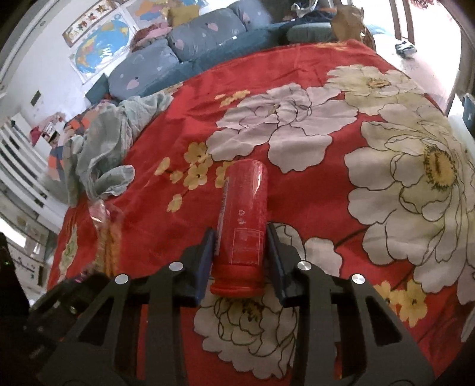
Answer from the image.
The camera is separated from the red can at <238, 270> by 9.8 cm.
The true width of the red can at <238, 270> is 3.0 cm.
